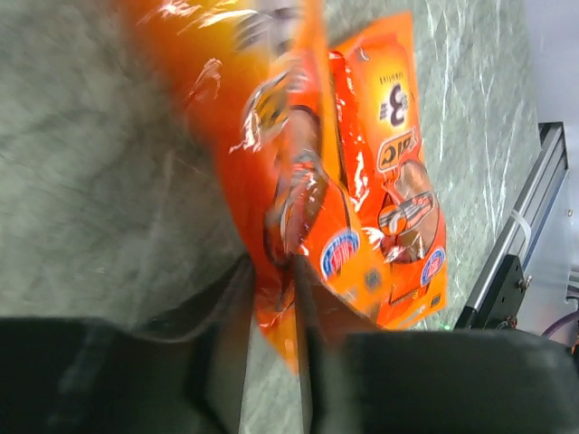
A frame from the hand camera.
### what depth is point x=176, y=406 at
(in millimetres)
about 62 mm

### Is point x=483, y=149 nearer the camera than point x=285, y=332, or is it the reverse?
point x=285, y=332

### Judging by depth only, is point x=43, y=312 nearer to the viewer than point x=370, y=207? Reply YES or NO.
YES

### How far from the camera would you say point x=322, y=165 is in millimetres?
about 142 mm

